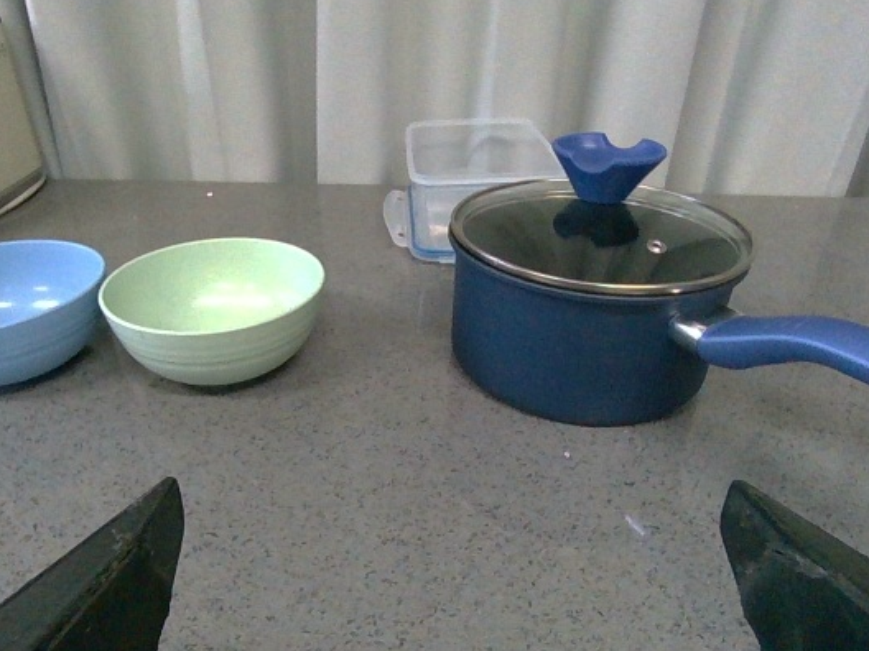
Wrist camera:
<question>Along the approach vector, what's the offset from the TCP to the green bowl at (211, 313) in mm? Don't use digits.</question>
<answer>Three hundred thirty-one millimetres</answer>
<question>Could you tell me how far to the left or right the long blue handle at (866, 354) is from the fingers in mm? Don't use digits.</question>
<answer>One hundred eighty millimetres right</answer>
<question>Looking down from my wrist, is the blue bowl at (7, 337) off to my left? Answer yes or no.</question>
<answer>Yes</answer>
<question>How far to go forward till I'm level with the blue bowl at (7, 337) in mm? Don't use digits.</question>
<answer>Two hundred thirty-seven millimetres</answer>
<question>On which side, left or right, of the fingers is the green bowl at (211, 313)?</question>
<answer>Left</answer>
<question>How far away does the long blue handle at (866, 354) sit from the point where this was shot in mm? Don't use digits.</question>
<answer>Two hundred fifty-four millimetres</answer>
